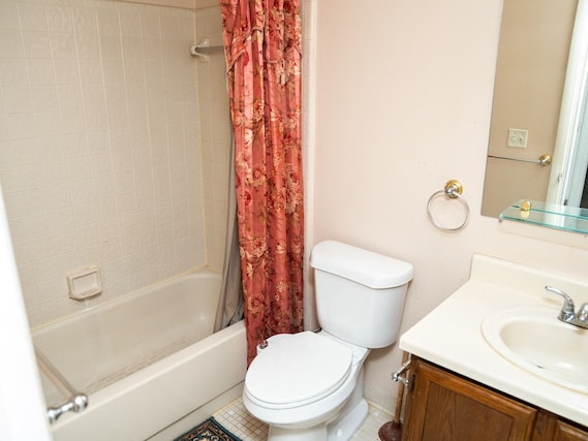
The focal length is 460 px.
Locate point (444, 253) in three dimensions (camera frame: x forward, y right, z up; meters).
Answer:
(1.80, 0.59, -0.13)

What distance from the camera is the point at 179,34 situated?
2.43 metres

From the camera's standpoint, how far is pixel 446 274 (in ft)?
5.94

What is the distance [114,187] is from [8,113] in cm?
57

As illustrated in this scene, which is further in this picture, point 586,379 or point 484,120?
point 484,120

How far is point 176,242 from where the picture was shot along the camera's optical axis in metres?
2.68

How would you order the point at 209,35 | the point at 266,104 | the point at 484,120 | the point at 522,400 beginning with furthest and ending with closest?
1. the point at 209,35
2. the point at 266,104
3. the point at 484,120
4. the point at 522,400

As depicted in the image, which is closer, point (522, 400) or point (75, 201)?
point (522, 400)

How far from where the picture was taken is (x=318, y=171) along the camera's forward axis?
84.3 inches

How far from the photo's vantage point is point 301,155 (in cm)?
210

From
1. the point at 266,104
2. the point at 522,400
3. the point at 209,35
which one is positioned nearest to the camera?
the point at 522,400

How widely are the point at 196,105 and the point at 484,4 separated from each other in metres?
1.61

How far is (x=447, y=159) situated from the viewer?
1710 mm

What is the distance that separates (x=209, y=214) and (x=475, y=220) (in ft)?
5.25

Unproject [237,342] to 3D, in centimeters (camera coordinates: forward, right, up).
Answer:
(212, -27, -57)

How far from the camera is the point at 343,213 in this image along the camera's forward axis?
6.87 feet

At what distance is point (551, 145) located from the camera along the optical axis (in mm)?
1502

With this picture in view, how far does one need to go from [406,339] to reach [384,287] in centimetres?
46

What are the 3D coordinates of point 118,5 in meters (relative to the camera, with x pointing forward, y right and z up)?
(2.15, -0.83, 1.02)

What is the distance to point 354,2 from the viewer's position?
71.9 inches

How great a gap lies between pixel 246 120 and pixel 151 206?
0.96 metres

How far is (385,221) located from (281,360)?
28.4 inches

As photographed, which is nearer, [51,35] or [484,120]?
[484,120]
